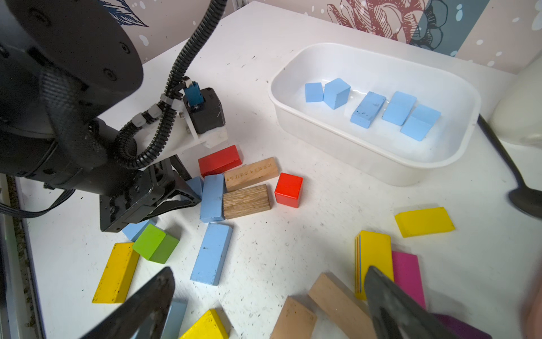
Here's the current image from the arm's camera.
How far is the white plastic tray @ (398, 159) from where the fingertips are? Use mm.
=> 173 mm
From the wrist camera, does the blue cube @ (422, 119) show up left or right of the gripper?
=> right
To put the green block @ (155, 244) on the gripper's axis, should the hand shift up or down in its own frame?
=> down
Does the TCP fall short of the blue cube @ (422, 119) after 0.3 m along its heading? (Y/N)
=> N
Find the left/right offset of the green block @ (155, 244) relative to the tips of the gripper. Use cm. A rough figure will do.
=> left 13 cm
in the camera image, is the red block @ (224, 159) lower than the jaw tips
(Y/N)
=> N
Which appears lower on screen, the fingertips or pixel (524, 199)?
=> the fingertips
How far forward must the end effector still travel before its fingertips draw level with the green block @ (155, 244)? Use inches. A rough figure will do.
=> 4 in
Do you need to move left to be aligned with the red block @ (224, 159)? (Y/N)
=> Y
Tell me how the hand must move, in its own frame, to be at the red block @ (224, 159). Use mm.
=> left 69 mm, down 29 mm, forward 197 mm
